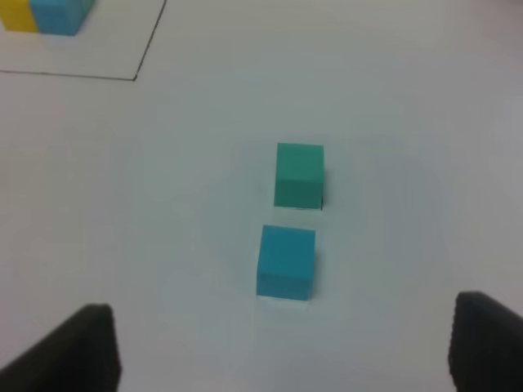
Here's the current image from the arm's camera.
Operator: From the camera, how far is the small plain teal-green cube at column 298, row 173 (cm)? Reply in plain English.
Robot: The camera depth at the small plain teal-green cube at column 298, row 173 is 41.0 centimeters.
Operator: What gripper opening do I need for the small plain blue cube at column 285, row 262 (cm)? Reply in plain English.
Robot: Measured across, the small plain blue cube at column 285, row 262 comes to 4.1 centimeters.
Operator: How far back from the lens is the small plain blue cube at column 285, row 262 (cm)? Reply in plain English.
Robot: The small plain blue cube at column 285, row 262 sits 35.8 centimeters from the camera.
